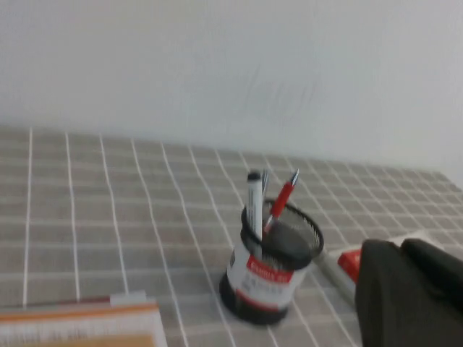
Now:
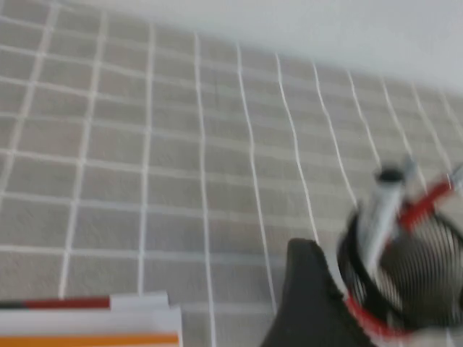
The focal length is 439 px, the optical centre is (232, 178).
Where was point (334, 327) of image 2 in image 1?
on the gripper
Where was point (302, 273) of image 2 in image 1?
on the gripper
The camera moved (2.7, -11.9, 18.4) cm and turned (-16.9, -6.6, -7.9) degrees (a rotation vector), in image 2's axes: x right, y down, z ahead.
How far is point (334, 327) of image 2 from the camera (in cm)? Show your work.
In image 1: it moves with the camera, so can't triangulate
Depth ≈ 7.4 cm
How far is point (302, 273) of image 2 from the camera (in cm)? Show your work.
In image 1: it moves with the camera, so can't triangulate
Depth ≈ 9.3 cm
